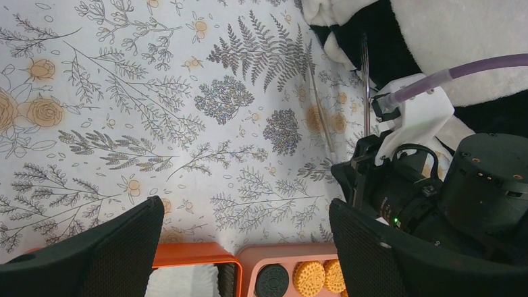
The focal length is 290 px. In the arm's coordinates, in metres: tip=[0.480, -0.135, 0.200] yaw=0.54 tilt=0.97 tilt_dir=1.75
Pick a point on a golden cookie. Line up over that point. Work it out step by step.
Golden cookie: pixel (308, 273)
Going straight down, the gripper lands at: (167, 182)
Gap right in the image ≈ 0.171 m
Gap up in the image ≈ -0.118 m
Image right, in the arm's axes = (cos(yaw), sin(yaw)) = (cos(0.54), sin(0.54)) = (0.858, 0.514)
Image up, in the arm's axes = (-sin(yaw), cos(yaw)) = (-0.514, 0.858)
Move = gap right · image right + gap up · image up = 0.171 · (0.858, 0.514) + (-0.118) · (-0.514, 0.858) = (0.207, -0.013) m
New position = tip + move = (0.480, -0.135) + (0.207, -0.013) = (0.687, -0.148) m
Length of the move = √(0.207² + (-0.013)²) = 0.207 m
Lined up before the move (within 0.02 m)? 0.207 ≥ 0.02, so no
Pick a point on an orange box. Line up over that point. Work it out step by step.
Orange box: pixel (183, 253)
Going straight down, the gripper lands at: (167, 182)
Gap right in the image ≈ 0.008 m
Gap up in the image ≈ -0.069 m
Image right, in the arm's axes = (cos(yaw), sin(yaw)) = (cos(0.54), sin(0.54)) = (0.858, 0.514)
Image up, in the arm's axes = (-sin(yaw), cos(yaw)) = (-0.514, 0.858)
Move = gap right · image right + gap up · image up = 0.008 · (0.858, 0.514) + (-0.069) · (-0.514, 0.858) = (0.042, -0.055) m
New position = tip + move = (0.480, -0.135) + (0.042, -0.055) = (0.522, -0.190) m
Length of the move = √(0.042² + (-0.055)²) = 0.069 m
Lined up before the move (within 0.02 m)? 0.069 ≥ 0.02, so no
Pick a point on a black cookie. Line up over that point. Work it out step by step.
Black cookie: pixel (272, 279)
Going straight down, the gripper lands at: (167, 182)
Gap right in the image ≈ 0.116 m
Gap up in the image ≈ -0.116 m
Image right, in the arm's axes = (cos(yaw), sin(yaw)) = (cos(0.54), sin(0.54)) = (0.858, 0.514)
Image up, in the arm's axes = (-sin(yaw), cos(yaw)) = (-0.514, 0.858)
Move = gap right · image right + gap up · image up = 0.116 · (0.858, 0.514) + (-0.116) · (-0.514, 0.858) = (0.159, -0.040) m
New position = tip + move = (0.480, -0.135) + (0.159, -0.040) = (0.639, -0.175) m
Length of the move = √(0.159² + (-0.040)²) = 0.164 m
Lined up before the move (within 0.02 m)? 0.164 ≥ 0.02, so no
